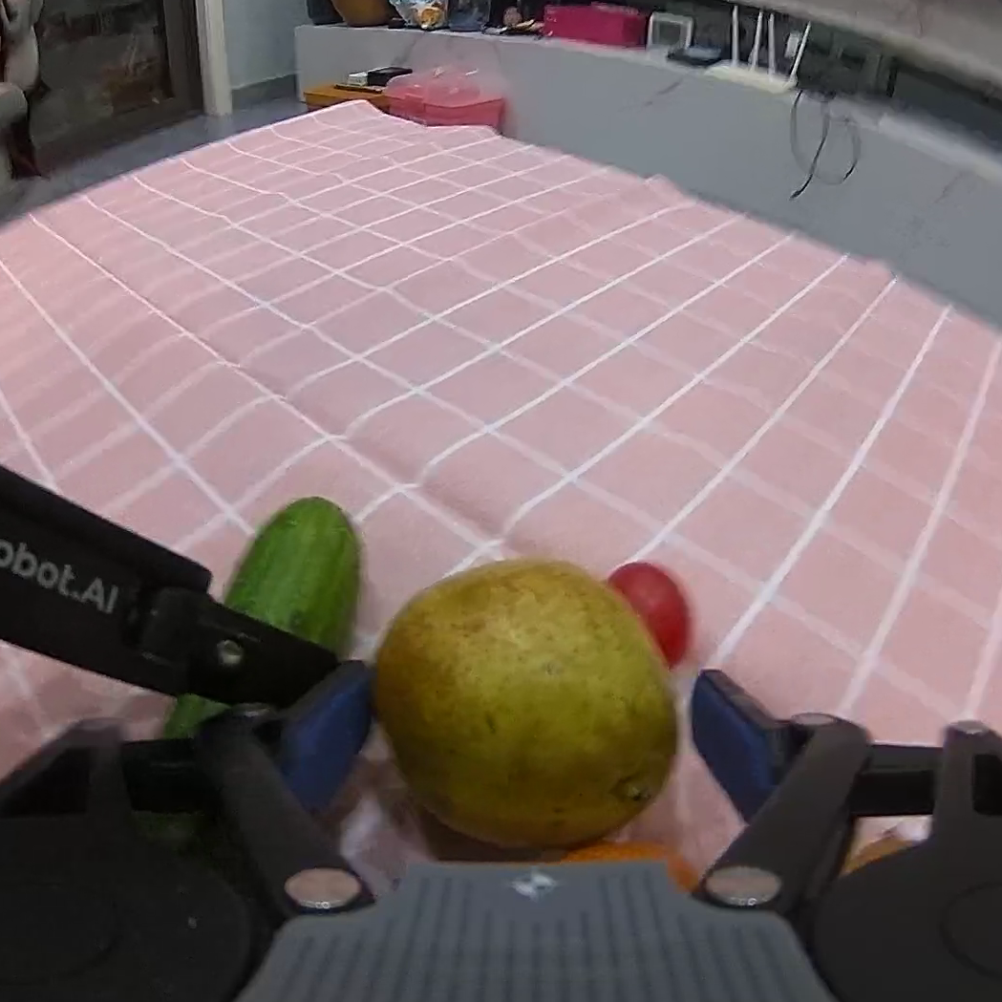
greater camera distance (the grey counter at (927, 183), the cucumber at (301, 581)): the grey counter
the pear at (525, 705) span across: 5.4cm
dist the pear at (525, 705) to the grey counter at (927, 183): 151.1cm
